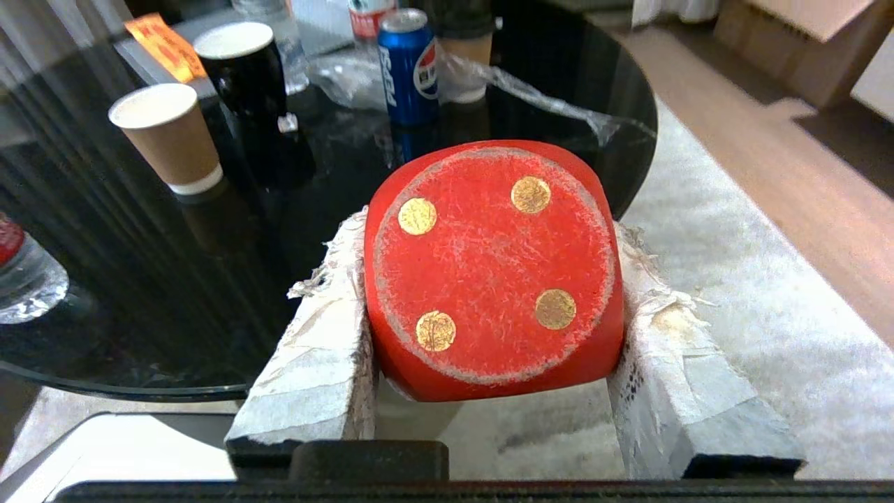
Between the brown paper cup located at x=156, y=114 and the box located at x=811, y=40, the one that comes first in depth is the brown paper cup.
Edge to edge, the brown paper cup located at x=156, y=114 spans 0.069 m.
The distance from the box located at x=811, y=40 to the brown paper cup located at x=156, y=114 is 1.631 m.
